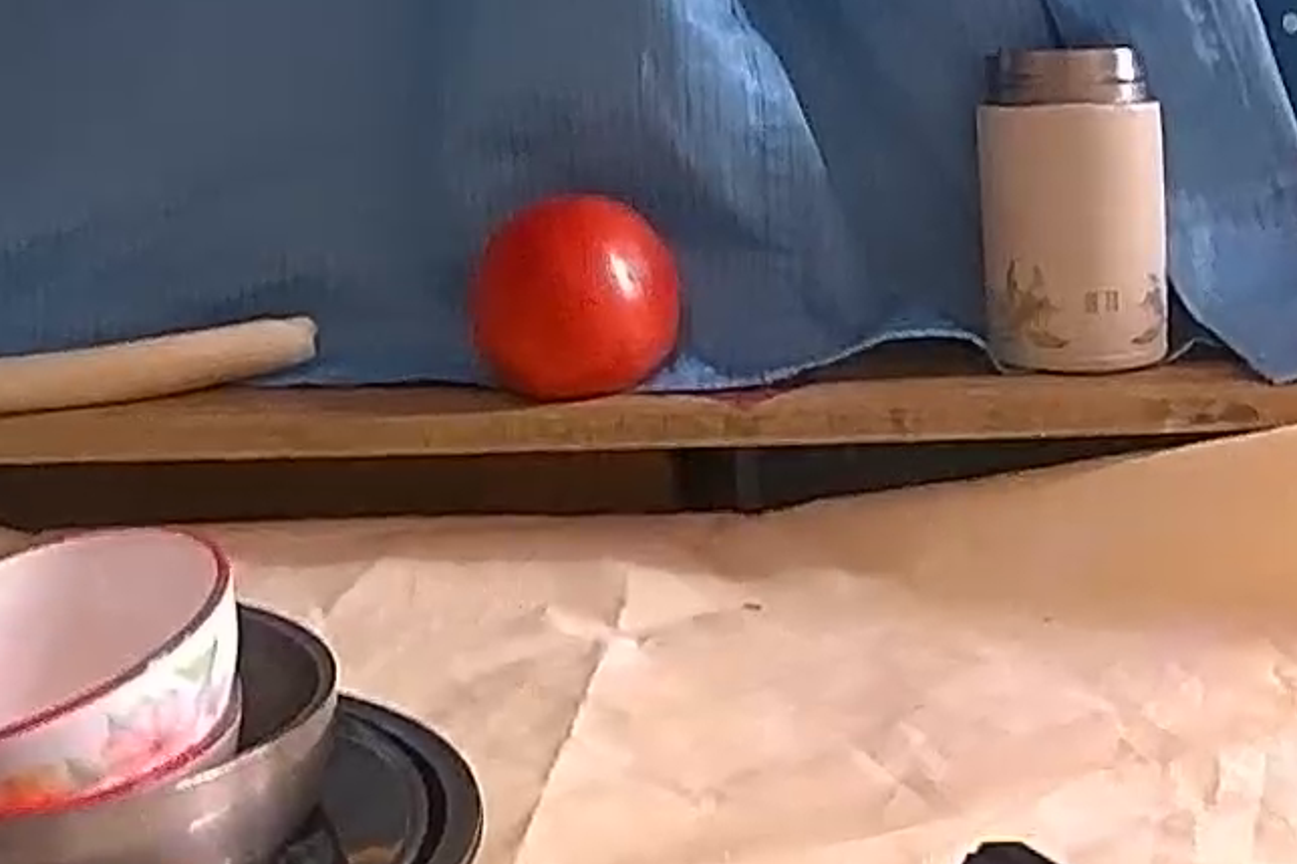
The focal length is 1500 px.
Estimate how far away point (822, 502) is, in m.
0.506
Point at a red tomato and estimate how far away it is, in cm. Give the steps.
Pixel: (579, 299)
Edges: (472, 298), (679, 298)
Span in the image = 679 − 472 = 207 px
True span ≈ 6.9 cm
Distance = focal length × true span ÷ span in the image = 1500 × 6.9 ÷ 207 = 50.0 cm
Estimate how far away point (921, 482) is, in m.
0.493
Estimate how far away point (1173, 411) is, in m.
0.442
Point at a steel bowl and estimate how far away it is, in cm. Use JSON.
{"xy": [166, 852], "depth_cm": 24.6}
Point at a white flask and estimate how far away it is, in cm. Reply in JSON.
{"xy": [1072, 144], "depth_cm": 45.7}
